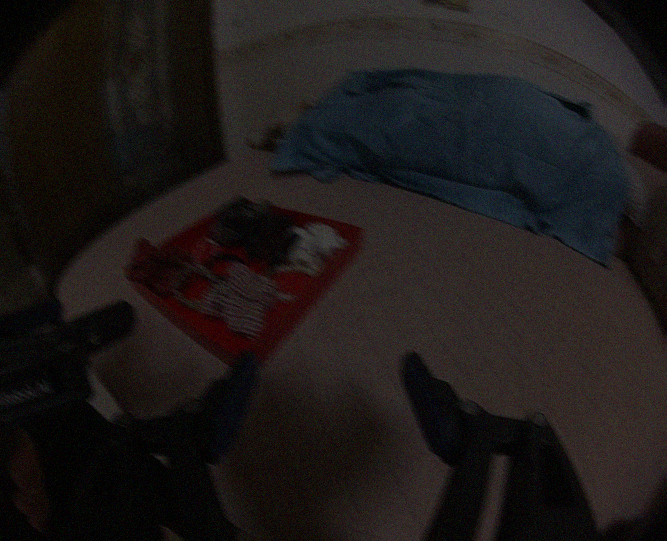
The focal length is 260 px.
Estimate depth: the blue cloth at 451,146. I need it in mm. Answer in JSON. {"value_mm": 475}
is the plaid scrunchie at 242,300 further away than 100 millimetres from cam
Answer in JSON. {"value": true}
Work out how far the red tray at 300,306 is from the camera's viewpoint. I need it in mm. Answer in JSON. {"value_mm": 246}
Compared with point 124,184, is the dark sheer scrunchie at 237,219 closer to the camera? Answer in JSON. {"value": true}
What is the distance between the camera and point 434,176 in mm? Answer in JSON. {"value_mm": 539}
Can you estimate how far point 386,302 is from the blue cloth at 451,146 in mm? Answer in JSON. {"value_mm": 449}
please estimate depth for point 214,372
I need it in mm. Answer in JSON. {"value_mm": 206}
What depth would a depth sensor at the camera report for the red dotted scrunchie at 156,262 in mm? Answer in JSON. {"value_mm": 271}
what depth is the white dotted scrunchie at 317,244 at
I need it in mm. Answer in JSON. {"value_mm": 297}
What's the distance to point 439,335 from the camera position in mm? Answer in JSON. {"value_mm": 242}
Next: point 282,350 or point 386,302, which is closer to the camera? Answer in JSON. {"value": "point 282,350"}
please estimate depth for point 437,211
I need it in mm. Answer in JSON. {"value_mm": 462}
